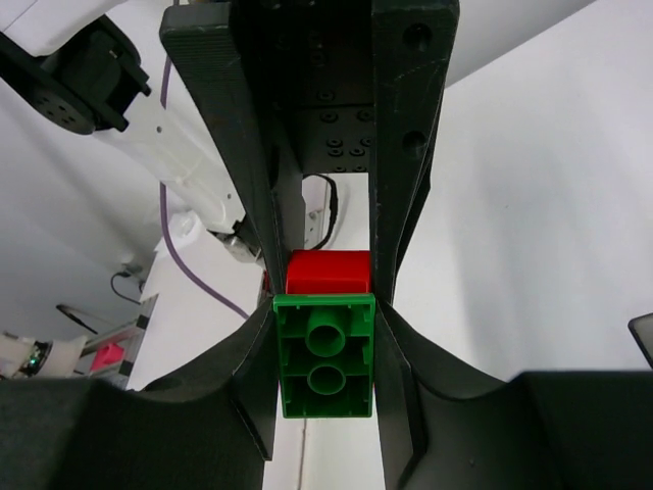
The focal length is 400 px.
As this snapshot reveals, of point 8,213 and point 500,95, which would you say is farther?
point 8,213

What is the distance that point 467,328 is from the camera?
1.380 ft

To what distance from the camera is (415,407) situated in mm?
71

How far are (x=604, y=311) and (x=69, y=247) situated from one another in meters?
1.531

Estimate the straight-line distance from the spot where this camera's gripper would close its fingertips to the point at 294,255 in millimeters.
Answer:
25

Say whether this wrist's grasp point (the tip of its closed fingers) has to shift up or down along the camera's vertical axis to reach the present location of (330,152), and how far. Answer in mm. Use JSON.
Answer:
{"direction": "up", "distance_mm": 65}

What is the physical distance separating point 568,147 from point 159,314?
0.850 meters

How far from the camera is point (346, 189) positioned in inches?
27.41

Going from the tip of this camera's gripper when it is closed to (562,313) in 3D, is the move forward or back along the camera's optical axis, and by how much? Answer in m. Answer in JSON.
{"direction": "forward", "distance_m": 0.219}

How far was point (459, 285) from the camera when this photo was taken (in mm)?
454

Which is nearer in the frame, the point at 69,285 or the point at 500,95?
the point at 500,95

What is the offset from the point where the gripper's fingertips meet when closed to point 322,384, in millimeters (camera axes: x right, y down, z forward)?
(-1, 24, -12)

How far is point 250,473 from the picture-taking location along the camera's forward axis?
8.5 centimetres

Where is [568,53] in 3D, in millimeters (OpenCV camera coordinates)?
(311, -260, 526)

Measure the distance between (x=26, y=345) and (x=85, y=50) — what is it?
97.1 cm

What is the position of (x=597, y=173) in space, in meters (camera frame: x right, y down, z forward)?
(0.276, -0.081, 0.416)

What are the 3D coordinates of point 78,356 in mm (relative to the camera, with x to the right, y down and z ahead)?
(-683, 285, 1060)

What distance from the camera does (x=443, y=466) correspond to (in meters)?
0.061

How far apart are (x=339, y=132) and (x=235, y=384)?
0.119 metres

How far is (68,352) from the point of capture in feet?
3.436

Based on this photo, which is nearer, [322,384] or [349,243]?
[322,384]

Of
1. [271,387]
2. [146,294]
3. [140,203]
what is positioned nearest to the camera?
[271,387]

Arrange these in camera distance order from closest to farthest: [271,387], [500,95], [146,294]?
[271,387] → [500,95] → [146,294]

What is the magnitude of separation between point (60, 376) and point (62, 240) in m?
0.511

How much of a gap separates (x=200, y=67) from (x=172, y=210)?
1.129 m

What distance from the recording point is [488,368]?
0.387 m

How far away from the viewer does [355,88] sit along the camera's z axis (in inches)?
5.68
